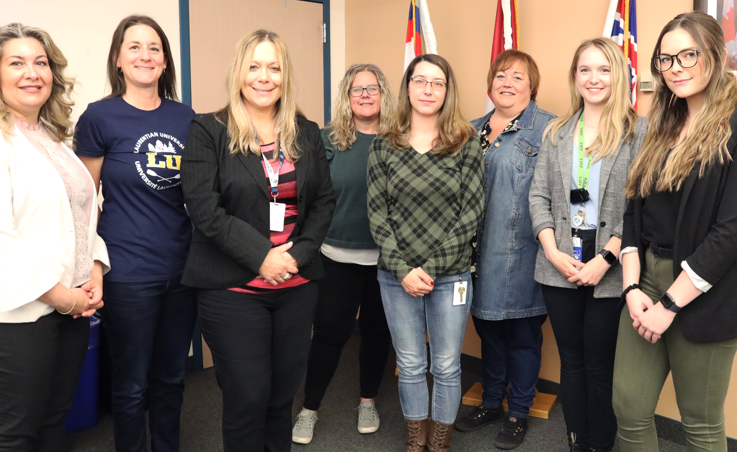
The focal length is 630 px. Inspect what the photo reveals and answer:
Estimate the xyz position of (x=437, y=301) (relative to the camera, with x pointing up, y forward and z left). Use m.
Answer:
(-0.29, 2.38, -0.26)

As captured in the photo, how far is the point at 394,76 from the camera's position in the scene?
4155 mm

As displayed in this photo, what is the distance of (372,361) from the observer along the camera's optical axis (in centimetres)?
300

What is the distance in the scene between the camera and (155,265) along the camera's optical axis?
2114mm

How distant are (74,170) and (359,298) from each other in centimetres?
134

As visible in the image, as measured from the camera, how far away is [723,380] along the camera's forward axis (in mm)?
1801

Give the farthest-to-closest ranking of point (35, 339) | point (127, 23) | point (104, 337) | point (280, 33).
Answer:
point (280, 33) > point (104, 337) > point (127, 23) > point (35, 339)

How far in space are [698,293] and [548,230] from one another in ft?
2.23

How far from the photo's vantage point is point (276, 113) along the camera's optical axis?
84.5 inches

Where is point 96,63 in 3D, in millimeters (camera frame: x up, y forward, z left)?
(867, 3339, 1447)

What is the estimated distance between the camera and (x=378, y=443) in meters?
2.84

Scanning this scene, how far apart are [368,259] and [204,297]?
83cm

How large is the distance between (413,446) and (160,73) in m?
1.72

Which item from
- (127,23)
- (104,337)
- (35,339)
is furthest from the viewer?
(104,337)

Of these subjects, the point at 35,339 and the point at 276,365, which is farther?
the point at 276,365

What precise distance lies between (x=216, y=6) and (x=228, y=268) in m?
2.35

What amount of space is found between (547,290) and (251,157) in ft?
4.00

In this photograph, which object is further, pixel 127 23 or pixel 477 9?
pixel 477 9

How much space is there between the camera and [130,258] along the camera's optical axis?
2086 mm

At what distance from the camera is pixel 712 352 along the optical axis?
1.78 meters

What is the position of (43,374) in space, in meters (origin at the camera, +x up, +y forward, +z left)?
(-0.41, 1.77, 0.91)

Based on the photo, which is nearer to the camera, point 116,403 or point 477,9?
point 116,403

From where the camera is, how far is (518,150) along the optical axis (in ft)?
8.69
